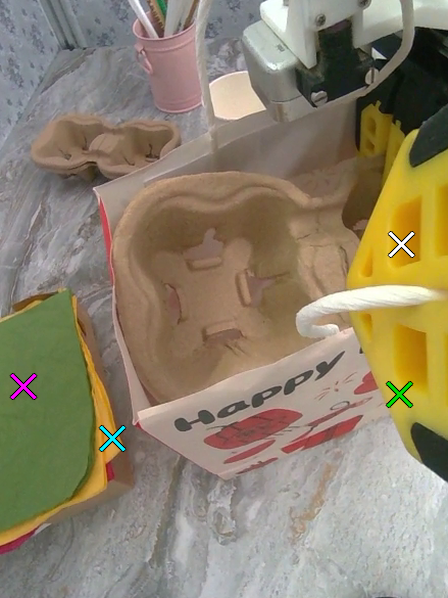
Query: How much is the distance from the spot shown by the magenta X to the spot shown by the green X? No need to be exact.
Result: About 37 cm, straight-line.
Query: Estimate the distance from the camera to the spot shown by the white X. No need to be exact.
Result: It's 7 cm away.
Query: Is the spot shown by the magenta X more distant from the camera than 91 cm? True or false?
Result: False
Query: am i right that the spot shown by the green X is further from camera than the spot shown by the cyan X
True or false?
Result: False
